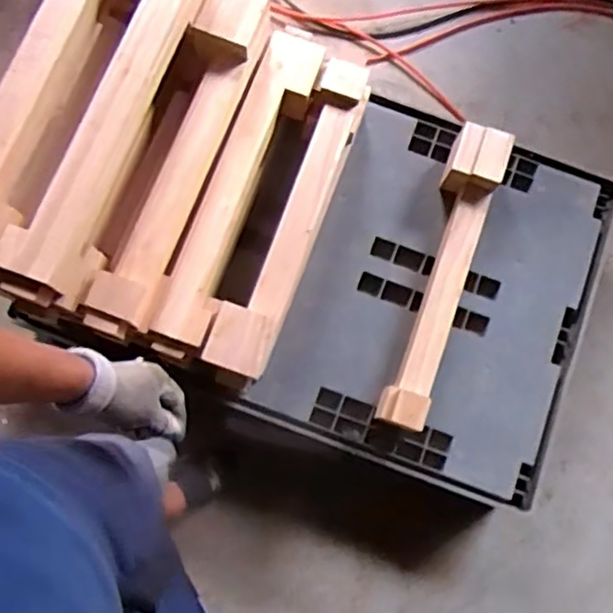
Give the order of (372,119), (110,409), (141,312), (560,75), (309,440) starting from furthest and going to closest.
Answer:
1. (560,75)
2. (372,119)
3. (309,440)
4. (141,312)
5. (110,409)

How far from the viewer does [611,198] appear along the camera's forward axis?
1.44 m

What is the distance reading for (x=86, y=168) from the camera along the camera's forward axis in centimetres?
102.7

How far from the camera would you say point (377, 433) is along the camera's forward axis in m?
1.31

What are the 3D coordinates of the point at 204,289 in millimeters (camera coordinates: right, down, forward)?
(-200, -33, 1214)

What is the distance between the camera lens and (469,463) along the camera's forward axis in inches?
50.97

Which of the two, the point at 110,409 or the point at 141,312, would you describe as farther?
the point at 141,312

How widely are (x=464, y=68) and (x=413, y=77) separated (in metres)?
0.17

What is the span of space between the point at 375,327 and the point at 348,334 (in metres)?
0.06

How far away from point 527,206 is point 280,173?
0.58 meters

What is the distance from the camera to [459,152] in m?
1.35

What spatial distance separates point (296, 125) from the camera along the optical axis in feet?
4.68

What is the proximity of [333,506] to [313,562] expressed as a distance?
136mm

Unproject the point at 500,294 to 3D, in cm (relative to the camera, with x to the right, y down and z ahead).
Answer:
(43.3, -2.8, 138.6)

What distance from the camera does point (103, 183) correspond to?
107.3 cm

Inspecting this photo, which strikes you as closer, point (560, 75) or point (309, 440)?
point (309, 440)

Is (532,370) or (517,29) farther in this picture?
(517,29)

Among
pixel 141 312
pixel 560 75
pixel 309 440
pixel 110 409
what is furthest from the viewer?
pixel 560 75

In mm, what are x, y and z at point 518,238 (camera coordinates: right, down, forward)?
(484, -157, 1422)

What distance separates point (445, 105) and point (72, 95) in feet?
3.21

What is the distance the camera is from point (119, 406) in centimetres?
64.5

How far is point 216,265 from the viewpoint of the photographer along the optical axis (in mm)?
1245

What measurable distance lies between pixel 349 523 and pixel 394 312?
1.535ft
